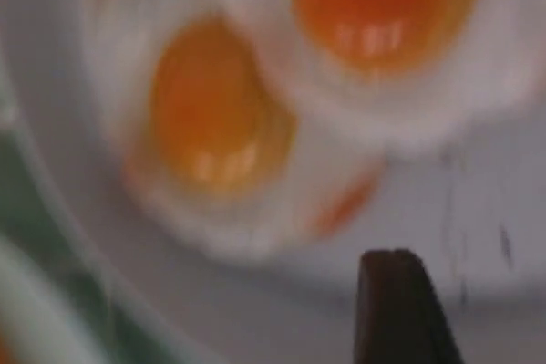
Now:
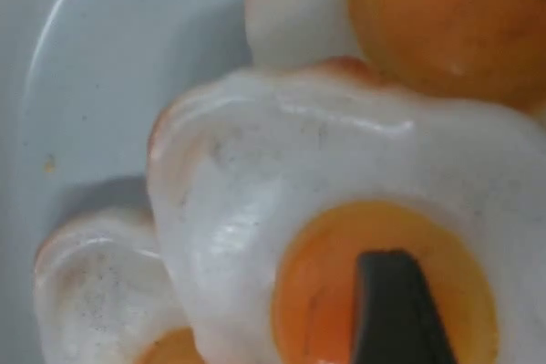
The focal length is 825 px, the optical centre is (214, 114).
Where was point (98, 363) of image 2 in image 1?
[131, 51]
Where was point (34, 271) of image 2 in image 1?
out of view
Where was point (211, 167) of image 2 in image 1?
out of view
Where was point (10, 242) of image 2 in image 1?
out of view
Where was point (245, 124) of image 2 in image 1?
out of view
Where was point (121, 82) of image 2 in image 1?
out of view
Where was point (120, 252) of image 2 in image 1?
out of view
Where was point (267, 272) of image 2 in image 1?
out of view
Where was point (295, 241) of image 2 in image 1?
out of view
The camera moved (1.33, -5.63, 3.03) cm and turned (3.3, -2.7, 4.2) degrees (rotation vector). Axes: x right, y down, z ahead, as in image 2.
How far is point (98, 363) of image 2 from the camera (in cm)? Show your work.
In image 1: (131, 51)
Lens distortion: small
Corrected for the turn = (131, 51) rotated by (-3.3, 2.7, -4.2) degrees = (168, 104)
Shift in y = 104 − 363 = -259 px
Pixels from centre = 104 − 114 = -10 px
Depth = (focal length × move down − pixels from centre × move ahead) ÷ shift = (825 × (-5.63) − (-10) × 3.03) ÷ (-259) = (-4644.75 − (-30.3)) ÷ (-259) = -4614.45 ÷ (-259) = 17.8 cm
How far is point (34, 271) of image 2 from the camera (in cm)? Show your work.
In image 1: out of view, so can't triangulate
Estimated depth ≈ 18.7 cm
